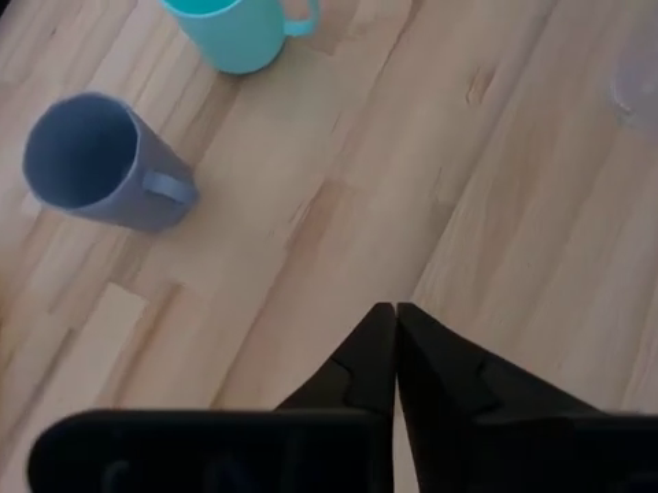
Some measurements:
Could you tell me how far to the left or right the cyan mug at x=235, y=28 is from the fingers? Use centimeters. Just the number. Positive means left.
10.2
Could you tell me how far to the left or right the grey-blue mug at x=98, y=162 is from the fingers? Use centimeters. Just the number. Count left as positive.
22.2
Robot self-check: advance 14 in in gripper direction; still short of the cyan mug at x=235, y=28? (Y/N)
N
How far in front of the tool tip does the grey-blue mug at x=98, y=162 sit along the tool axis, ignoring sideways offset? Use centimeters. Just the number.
26.9
